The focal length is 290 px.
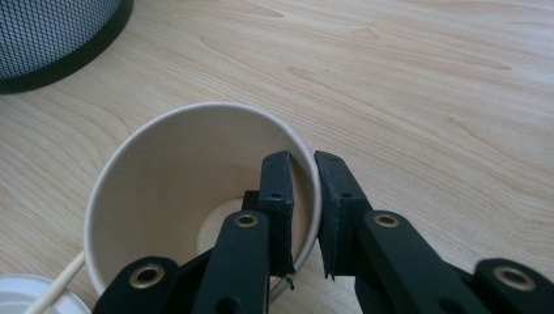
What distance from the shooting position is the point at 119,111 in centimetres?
22.3

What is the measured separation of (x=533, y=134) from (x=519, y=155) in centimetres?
1.9

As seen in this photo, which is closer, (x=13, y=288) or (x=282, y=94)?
(x=13, y=288)

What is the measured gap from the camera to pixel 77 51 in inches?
9.63

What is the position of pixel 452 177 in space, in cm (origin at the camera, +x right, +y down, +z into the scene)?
(10.3, 1.2, 16.5)

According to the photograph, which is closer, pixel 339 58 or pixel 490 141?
pixel 490 141

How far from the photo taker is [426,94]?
0.194 m

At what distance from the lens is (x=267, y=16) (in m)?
0.254

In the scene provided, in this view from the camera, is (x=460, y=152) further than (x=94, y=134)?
No

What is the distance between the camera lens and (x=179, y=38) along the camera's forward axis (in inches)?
10.07

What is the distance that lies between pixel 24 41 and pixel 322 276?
276mm

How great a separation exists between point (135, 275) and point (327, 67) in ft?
0.646

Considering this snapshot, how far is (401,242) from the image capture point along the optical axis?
6.1 centimetres

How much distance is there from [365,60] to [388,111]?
0.049 metres

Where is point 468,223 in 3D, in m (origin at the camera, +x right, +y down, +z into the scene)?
(0.104, 0.036, 0.153)

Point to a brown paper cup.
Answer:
[177, 177]

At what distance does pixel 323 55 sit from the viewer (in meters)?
0.223

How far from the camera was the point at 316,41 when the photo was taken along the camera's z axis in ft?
0.759
